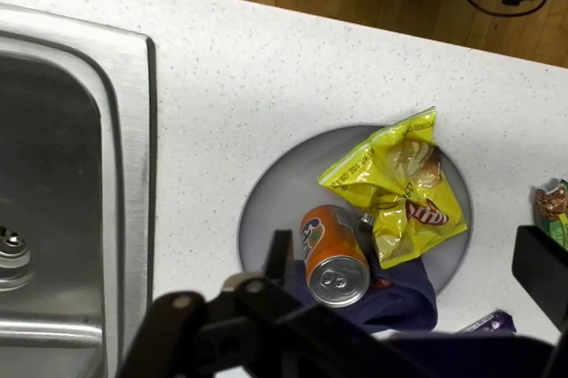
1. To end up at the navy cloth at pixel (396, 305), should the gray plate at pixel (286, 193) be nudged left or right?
Right.
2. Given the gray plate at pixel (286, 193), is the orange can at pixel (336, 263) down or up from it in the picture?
Down.
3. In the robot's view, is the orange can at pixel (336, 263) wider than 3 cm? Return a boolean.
True
